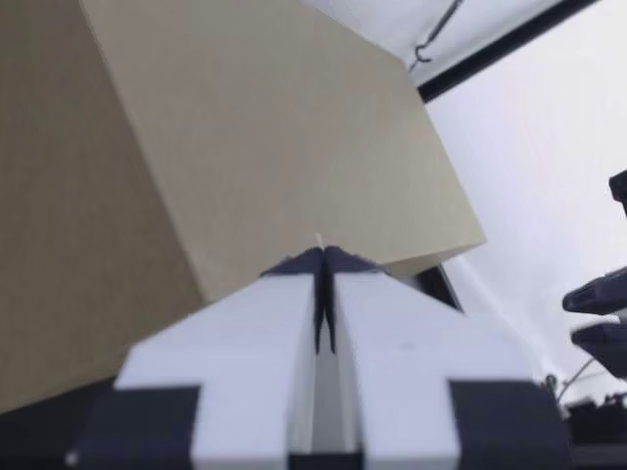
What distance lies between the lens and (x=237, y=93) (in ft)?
0.890

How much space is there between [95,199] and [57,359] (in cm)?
6.2

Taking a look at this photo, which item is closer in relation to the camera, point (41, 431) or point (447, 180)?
point (41, 431)

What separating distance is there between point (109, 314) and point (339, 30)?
301 mm

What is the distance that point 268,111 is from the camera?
290mm

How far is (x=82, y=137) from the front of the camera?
211 millimetres

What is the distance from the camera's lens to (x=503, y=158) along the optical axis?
76.1cm

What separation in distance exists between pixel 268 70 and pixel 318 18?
12.8cm

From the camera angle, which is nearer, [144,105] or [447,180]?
[144,105]

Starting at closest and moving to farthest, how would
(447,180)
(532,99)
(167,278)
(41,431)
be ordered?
(167,278) → (41,431) → (447,180) → (532,99)

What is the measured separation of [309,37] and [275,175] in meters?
0.150

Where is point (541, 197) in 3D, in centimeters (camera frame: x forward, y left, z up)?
(77.4, -25.8, 4.3)

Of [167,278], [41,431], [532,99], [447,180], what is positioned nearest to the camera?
[167,278]

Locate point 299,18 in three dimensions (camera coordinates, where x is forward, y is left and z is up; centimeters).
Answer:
(38.5, 2.1, 13.2)

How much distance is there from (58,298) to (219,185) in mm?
69

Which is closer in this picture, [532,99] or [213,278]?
[213,278]

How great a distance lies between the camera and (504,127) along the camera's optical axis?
74.2 centimetres

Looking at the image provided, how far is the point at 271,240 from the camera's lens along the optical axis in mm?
240

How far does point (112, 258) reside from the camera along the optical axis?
207 mm

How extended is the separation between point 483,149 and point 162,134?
60.3 cm

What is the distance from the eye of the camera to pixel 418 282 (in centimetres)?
70.9

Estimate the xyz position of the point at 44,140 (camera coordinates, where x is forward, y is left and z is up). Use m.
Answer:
(0.220, 0.101, 0.032)

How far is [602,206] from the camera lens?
0.760 m
